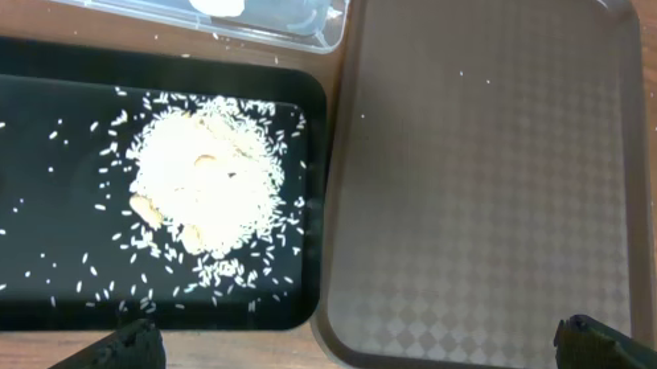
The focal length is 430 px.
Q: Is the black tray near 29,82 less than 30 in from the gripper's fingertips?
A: Yes
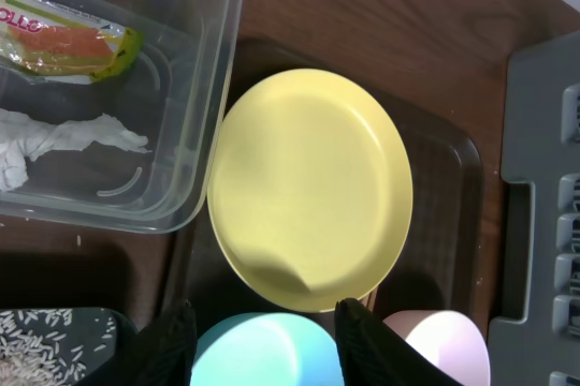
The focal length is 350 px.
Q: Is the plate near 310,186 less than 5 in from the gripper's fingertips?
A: No
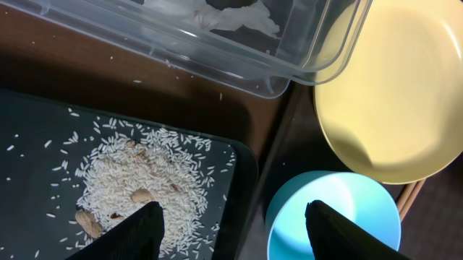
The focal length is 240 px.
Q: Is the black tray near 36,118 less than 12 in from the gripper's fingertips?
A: Yes
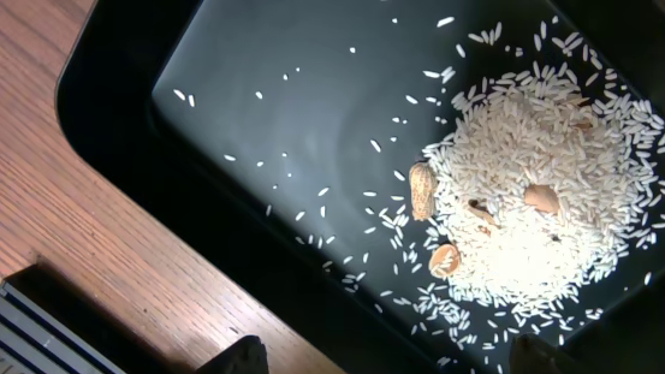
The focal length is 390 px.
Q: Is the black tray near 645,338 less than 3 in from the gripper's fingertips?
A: No
